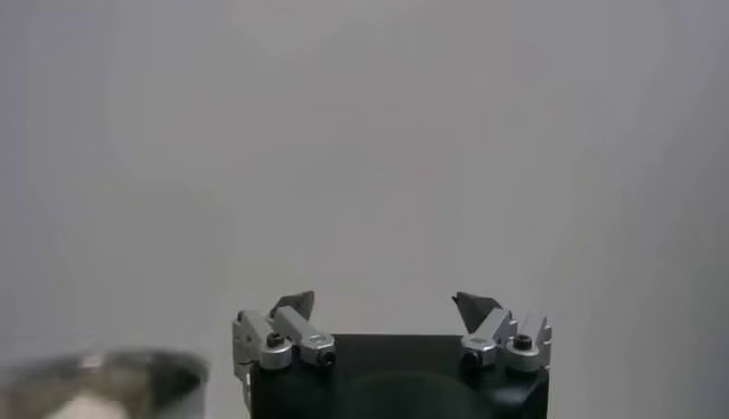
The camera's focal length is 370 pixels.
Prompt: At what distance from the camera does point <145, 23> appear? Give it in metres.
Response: About 0.59 m

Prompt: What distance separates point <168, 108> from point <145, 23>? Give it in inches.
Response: About 6 in

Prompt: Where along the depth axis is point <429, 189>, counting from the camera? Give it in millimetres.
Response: About 556 mm

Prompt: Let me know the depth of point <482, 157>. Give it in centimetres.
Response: About 55 cm

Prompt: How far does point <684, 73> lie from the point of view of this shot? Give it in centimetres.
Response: About 52 cm

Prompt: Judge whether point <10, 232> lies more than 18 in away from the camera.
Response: Yes

